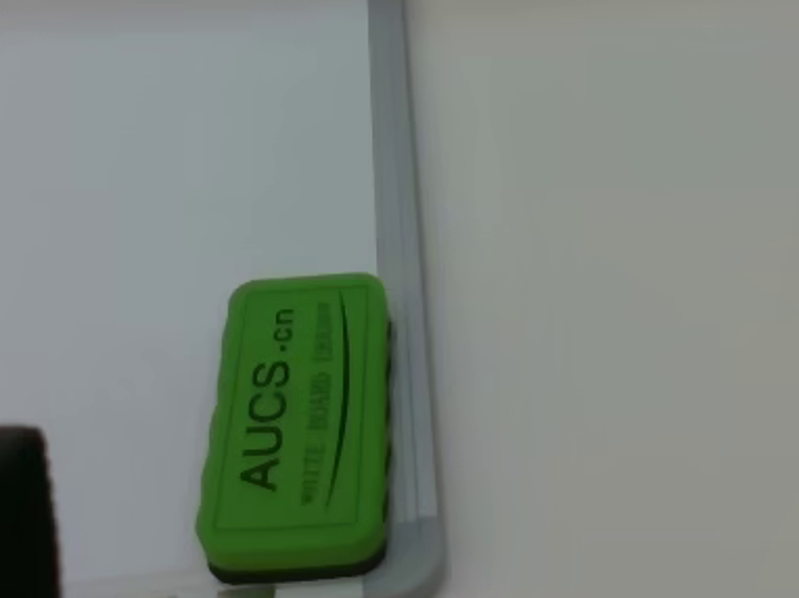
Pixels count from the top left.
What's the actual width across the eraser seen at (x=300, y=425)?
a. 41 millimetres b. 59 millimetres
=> b. 59 millimetres
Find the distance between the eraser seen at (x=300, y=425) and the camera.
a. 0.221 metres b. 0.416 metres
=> b. 0.416 metres
